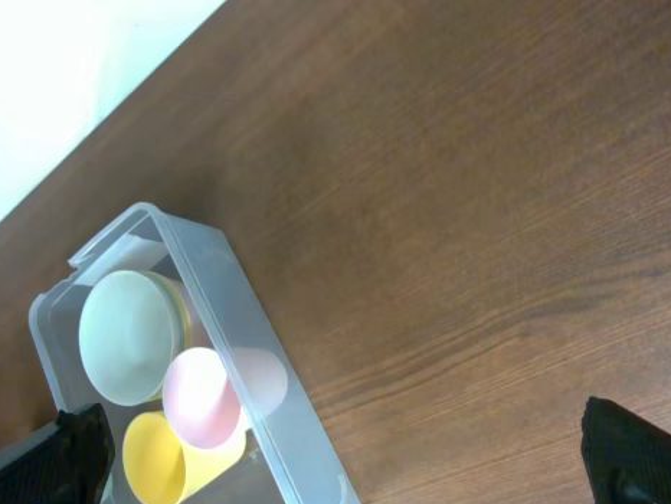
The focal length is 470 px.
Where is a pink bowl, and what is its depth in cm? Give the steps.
Pixel: (200, 398)
Opposite edges: (178, 355), (219, 446)
Apparent size = √((219 - 178)² + (446 - 355)²) = 100 px
True size ≈ 7.4 cm
Depth = focal length × true size / apparent size = 470 × 7.4 / 100 = 34.8 cm
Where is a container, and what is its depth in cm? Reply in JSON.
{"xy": [287, 481], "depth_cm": 31.5}
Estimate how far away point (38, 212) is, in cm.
60.6
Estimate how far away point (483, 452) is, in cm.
34.7
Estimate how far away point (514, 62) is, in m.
0.35
